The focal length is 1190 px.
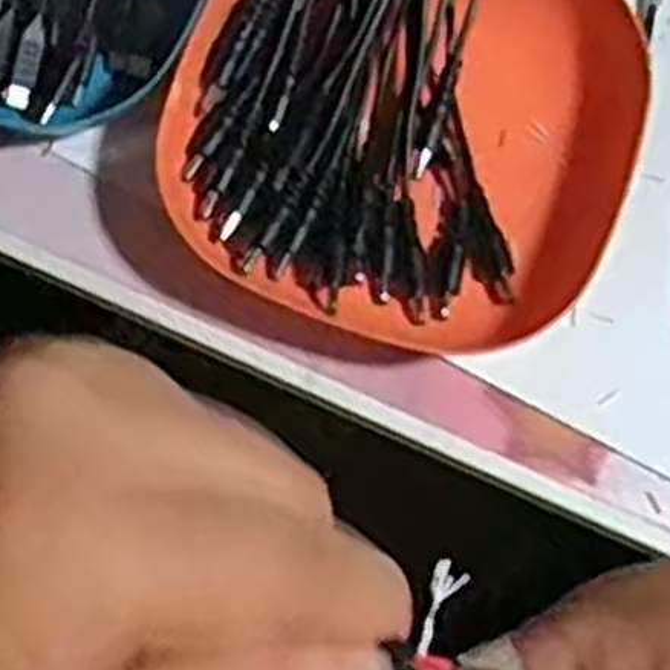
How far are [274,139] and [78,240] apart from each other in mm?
72

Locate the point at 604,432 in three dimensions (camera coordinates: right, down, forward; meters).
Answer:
(0.083, 0.030, 0.374)

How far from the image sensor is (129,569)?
0.169 meters

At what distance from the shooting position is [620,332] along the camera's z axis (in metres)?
0.380

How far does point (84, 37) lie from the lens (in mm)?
383

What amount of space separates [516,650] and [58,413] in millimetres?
87

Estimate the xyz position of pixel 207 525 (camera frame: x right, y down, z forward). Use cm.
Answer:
(-1.9, 2.8, 17.8)

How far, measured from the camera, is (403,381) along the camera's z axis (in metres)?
0.375

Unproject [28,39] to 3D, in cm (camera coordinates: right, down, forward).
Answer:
(-9.9, -9.6, 37.8)

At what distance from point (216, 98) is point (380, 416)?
0.112 meters

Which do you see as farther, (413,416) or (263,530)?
(413,416)

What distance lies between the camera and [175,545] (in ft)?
0.569

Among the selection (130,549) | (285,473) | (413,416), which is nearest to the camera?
(130,549)

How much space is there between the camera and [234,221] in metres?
0.365

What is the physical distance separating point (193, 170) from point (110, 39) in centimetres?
5.7

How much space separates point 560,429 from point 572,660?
18.2cm

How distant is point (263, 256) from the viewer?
1.198 ft

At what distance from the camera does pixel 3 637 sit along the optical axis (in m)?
0.163

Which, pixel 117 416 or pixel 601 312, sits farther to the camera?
pixel 601 312

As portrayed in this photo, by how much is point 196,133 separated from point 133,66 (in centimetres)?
3.8

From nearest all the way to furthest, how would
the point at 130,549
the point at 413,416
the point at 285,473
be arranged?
the point at 130,549, the point at 285,473, the point at 413,416

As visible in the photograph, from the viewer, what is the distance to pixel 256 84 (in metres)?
0.375

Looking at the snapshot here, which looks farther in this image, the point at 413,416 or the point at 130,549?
the point at 413,416
